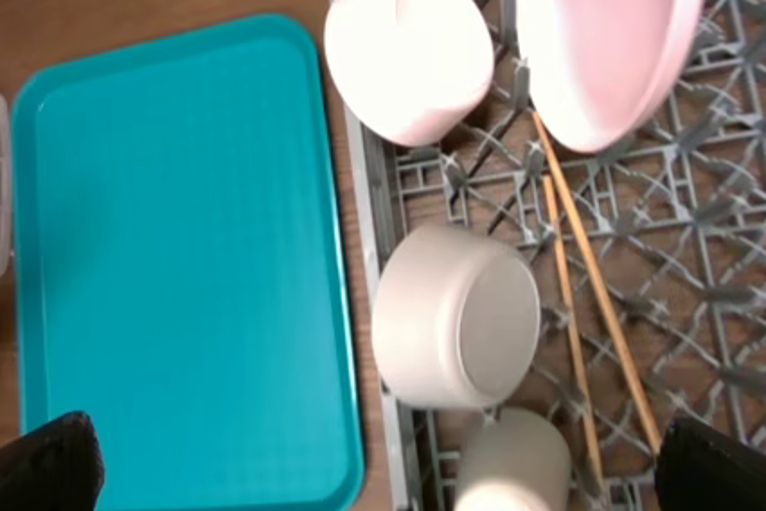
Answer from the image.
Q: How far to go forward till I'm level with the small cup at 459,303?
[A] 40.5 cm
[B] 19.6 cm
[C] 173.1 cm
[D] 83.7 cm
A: [B] 19.6 cm
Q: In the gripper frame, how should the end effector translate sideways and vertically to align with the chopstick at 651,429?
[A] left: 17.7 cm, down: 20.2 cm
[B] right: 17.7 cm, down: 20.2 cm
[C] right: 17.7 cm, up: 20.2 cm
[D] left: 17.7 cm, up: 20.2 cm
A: [B] right: 17.7 cm, down: 20.2 cm
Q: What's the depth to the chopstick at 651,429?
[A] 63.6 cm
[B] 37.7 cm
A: [B] 37.7 cm
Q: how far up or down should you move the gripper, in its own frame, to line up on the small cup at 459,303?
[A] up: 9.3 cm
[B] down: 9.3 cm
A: [B] down: 9.3 cm
